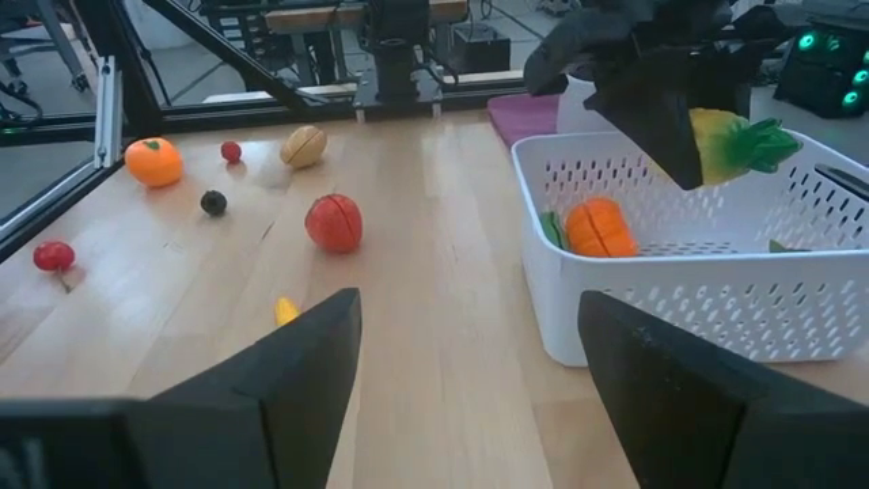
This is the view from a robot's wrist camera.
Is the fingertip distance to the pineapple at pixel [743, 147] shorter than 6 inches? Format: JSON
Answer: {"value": false}
